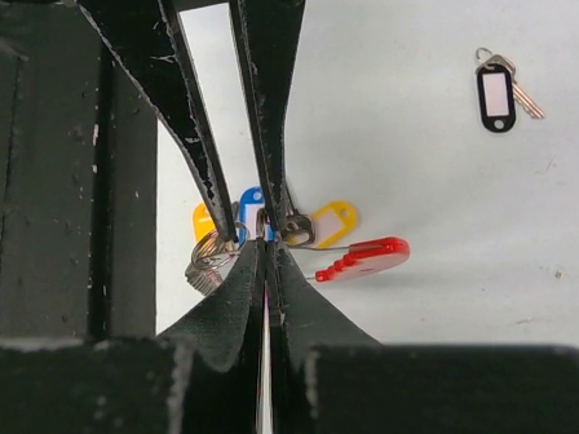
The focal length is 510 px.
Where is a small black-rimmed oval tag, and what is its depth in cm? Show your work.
Pixel: (495, 96)
Edge pixels: (492, 63), (500, 131)
Apparent size = √((500 - 492)² + (131 - 63)²) = 68 px
Physical size ≈ 4.7 cm
Distance from the camera = focal length × physical size / apparent size = 510 × 4.7 / 68 = 35.2 cm
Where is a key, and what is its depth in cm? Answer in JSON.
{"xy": [495, 60], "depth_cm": 33.7}
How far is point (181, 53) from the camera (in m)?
0.126
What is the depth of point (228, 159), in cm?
33.7
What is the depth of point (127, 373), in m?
0.033
